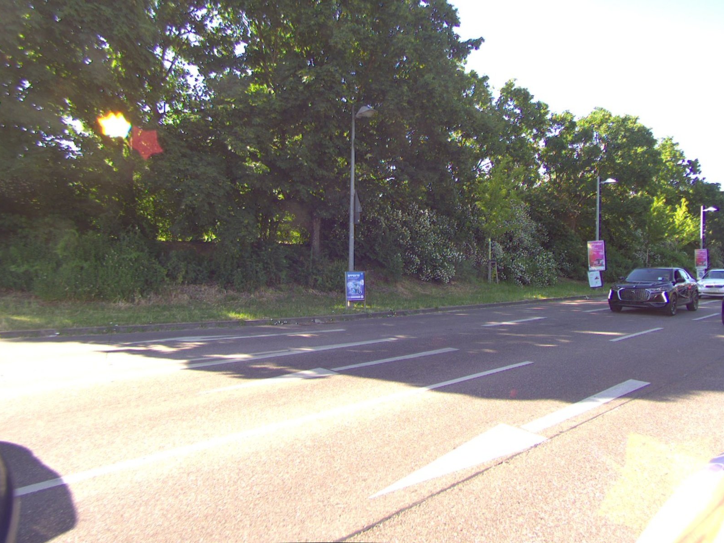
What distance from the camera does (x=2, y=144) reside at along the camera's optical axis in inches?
395

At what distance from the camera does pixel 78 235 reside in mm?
14012

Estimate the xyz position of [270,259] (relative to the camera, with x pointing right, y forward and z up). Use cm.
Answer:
(-322, 1566, 39)

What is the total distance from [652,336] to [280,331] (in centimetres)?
791

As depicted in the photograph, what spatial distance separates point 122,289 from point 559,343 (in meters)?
11.1

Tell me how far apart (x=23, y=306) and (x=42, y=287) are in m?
0.71

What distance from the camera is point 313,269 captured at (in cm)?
1639

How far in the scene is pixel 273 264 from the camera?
15685 millimetres

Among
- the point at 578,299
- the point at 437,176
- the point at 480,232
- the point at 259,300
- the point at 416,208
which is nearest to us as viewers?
the point at 259,300

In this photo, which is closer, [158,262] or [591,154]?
[158,262]

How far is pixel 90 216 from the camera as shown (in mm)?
15683

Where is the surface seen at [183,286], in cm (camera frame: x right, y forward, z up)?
(-567, 1394, -45)

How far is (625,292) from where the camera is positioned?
15.4 m

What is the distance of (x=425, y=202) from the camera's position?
2738 centimetres

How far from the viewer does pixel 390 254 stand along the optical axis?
67.1 ft

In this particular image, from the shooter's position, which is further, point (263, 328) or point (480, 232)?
point (480, 232)

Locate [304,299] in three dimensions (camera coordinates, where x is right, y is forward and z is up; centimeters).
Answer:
(-196, 1511, -90)

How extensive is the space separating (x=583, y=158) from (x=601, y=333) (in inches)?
906

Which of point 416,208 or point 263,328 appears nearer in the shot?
point 263,328

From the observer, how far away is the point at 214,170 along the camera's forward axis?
1267cm

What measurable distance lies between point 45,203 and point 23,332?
7571mm

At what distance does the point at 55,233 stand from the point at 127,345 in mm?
8345

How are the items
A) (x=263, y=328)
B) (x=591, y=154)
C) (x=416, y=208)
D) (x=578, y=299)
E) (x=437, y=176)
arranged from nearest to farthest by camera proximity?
1. (x=263, y=328)
2. (x=437, y=176)
3. (x=578, y=299)
4. (x=416, y=208)
5. (x=591, y=154)
